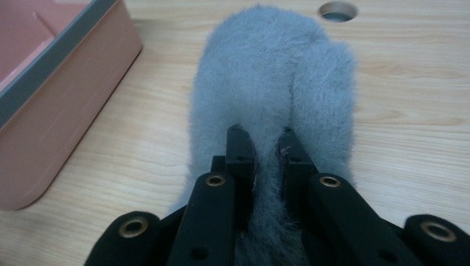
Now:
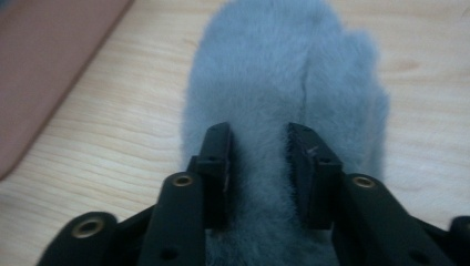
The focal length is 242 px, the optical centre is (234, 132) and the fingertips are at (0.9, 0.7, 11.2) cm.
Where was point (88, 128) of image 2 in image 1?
[106, 158]
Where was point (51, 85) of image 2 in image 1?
[77, 124]
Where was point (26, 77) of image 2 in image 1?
[61, 118]
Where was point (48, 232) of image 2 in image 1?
[76, 243]
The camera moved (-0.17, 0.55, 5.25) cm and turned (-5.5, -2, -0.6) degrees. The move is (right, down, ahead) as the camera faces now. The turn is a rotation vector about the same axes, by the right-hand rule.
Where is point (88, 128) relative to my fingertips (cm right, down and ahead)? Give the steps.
Match in image 1: (106, 158)
Lens distortion: small
Corrected for the turn = (106, 158) rotated by (5.5, 2, 0.6) degrees = (117, 133)
Parallax in x = 117 - 88 = 29 px
Pixels from centre = 117 - 234 = -117 px
Depth = (focal length · move right - pixels from centre · move ahead) / parallax = (242 · (-0.17) - (-117) · 5.25) / 29 = (-41.14 - (-614.25)) / 29 = 573.11 / 29 = 19.8 cm
Right of the camera ≈ -12.1 cm
Down from the camera ≈ -0.4 cm
Offset = (right, down, depth) - fingertips = (-12.1, -0.4, 19.8) - (0.9, 0.7, 11.2) = (-13.0, -1.1, 8.6) cm
Between the fingers? no
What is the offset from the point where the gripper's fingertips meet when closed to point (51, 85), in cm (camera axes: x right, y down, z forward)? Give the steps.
Match in image 1: (77, 124)
Lens distortion: small
Corrected for the turn = (77, 124) rotated by (5.5, 2, 0.6) degrees = (88, 99)
Parallax in x = 88 - 51 = 37 px
Pixels from centre = 88 - 234 = -146 px
Depth = (focal length · move right - pixels from centre · move ahead) / parallax = (242 · (-0.17) - (-146) · 5.25) / 37 = (-41.14 - (-766.5)) / 37 = 725.36 / 37 = 19.6 cm
Right of the camera ≈ -15.0 cm
Down from the camera ≈ -3.8 cm
Offset = (right, down, depth) - fingertips = (-15.0, -3.8, 19.6) - (0.9, 0.7, 11.2) = (-15.9, -4.5, 8.4) cm
Between the fingers? no
